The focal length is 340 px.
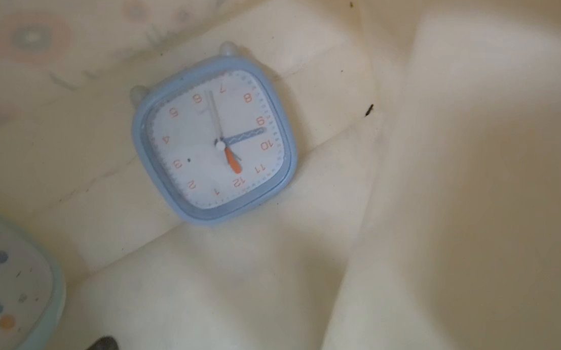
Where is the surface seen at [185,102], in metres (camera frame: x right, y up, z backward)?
(-0.076, 0.055, -0.274)

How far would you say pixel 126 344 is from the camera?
0.766 feet

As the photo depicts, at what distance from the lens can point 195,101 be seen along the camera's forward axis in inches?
10.79

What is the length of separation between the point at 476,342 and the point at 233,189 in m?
0.176

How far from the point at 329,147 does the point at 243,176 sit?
0.232 ft

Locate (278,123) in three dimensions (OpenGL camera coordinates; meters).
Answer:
(-0.001, 0.039, -0.268)

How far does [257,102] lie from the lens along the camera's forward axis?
270 millimetres

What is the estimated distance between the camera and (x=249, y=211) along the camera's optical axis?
9.99 inches

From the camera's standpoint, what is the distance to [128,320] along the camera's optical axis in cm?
24.1

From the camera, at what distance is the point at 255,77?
27.4 centimetres

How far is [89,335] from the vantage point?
243 millimetres

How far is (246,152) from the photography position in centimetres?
26.5

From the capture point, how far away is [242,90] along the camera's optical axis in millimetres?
273

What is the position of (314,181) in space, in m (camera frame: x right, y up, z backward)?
(0.026, -0.004, -0.257)
